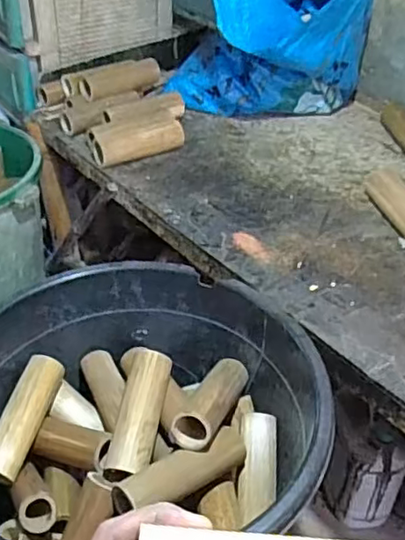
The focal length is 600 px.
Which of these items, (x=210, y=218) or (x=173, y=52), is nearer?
(x=210, y=218)

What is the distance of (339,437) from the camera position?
1077mm

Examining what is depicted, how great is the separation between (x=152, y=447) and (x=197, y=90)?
0.830 metres

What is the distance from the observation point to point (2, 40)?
1335 mm

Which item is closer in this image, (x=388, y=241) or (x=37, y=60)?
(x=388, y=241)

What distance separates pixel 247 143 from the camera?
126.6 centimetres

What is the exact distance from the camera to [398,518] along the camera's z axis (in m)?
1.125

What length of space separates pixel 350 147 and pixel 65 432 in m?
0.807

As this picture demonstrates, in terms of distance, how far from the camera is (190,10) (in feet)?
6.290

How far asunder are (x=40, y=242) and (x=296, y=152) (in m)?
0.588

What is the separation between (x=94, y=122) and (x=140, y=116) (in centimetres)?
10.1

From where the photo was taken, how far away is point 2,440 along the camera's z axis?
2.611ft

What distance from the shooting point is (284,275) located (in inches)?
35.67

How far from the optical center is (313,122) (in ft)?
4.432

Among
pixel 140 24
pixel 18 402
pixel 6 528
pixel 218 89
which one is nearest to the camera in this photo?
pixel 6 528

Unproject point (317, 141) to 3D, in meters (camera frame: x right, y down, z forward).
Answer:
(0.243, -0.273, 1.279)

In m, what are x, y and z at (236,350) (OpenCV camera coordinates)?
(0.052, 0.123, 0.921)

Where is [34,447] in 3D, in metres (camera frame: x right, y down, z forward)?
(-0.242, 0.257, 0.850)

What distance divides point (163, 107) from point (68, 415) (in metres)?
0.697

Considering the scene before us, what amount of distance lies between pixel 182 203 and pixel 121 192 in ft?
0.443

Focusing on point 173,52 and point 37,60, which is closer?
point 37,60

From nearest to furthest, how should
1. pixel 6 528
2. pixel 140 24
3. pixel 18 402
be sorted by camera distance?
1. pixel 6 528
2. pixel 18 402
3. pixel 140 24

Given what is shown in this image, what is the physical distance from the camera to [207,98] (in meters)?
1.338
